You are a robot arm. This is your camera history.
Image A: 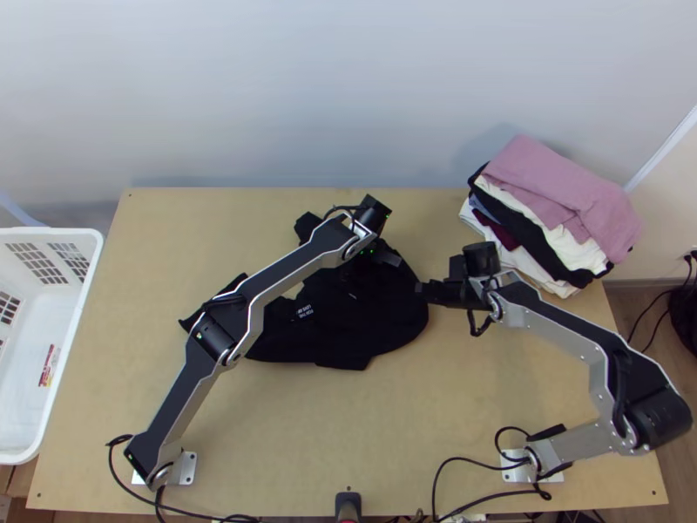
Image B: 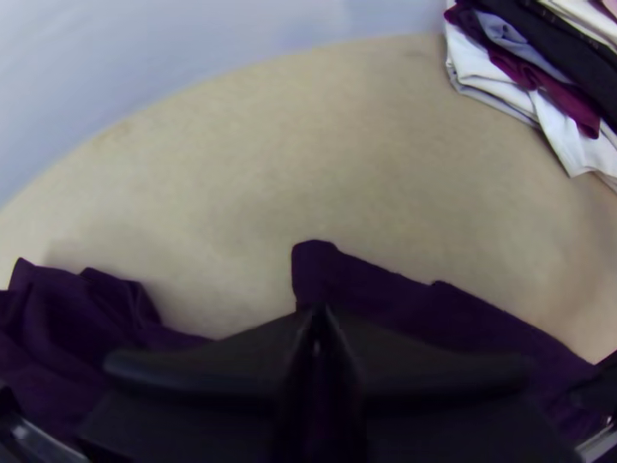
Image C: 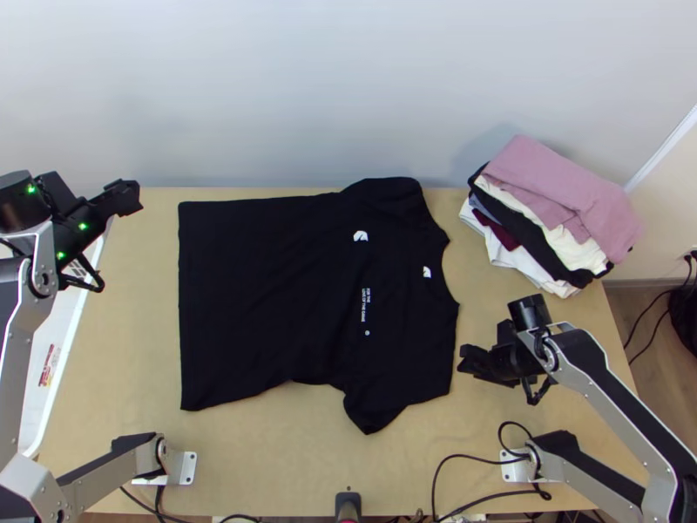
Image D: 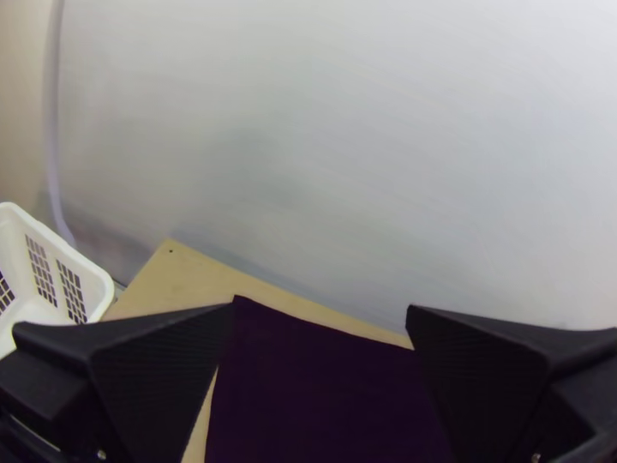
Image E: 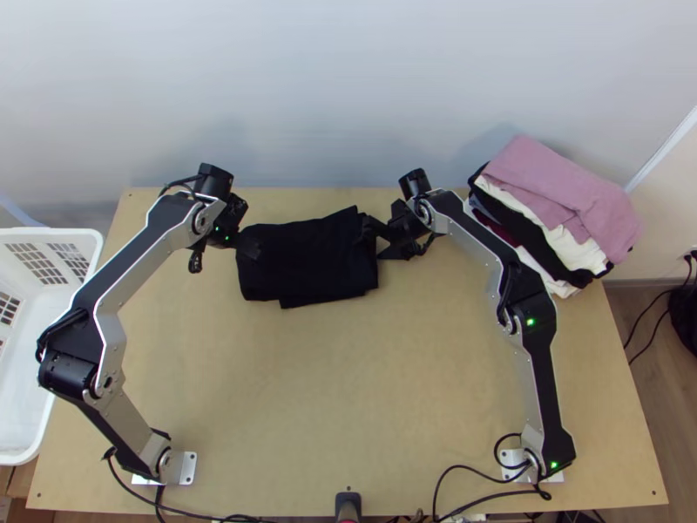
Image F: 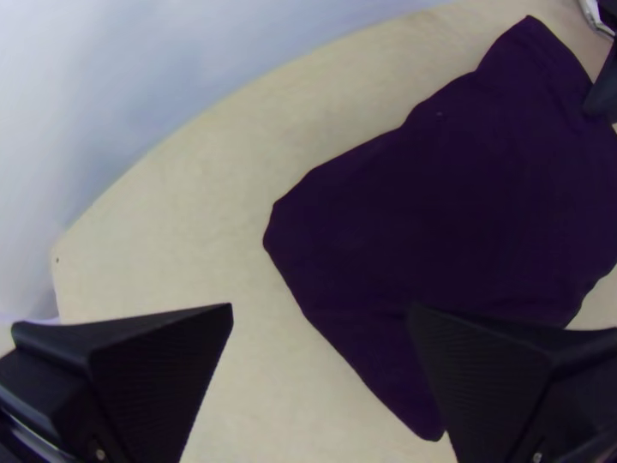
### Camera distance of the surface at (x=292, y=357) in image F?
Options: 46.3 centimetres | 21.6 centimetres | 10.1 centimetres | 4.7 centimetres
21.6 centimetres

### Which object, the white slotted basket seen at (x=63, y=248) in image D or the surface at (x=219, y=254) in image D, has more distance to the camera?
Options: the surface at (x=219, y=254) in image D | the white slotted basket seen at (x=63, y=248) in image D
the surface at (x=219, y=254) in image D

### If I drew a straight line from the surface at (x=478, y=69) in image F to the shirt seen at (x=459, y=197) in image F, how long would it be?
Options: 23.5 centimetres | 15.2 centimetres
15.2 centimetres

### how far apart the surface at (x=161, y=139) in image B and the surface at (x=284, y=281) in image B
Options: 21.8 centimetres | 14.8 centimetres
14.8 centimetres

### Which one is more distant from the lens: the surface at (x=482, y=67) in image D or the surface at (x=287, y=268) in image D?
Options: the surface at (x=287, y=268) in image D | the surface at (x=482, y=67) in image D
the surface at (x=287, y=268) in image D

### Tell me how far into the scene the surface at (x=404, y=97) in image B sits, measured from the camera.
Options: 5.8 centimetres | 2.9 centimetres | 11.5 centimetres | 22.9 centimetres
22.9 centimetres

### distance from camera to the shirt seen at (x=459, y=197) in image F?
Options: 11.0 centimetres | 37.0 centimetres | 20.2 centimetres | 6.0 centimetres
20.2 centimetres

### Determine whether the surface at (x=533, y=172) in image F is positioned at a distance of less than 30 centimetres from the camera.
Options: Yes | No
Yes

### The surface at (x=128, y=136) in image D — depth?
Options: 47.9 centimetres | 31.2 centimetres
47.9 centimetres

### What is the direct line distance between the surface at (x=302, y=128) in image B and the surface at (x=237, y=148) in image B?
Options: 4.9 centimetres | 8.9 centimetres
4.9 centimetres

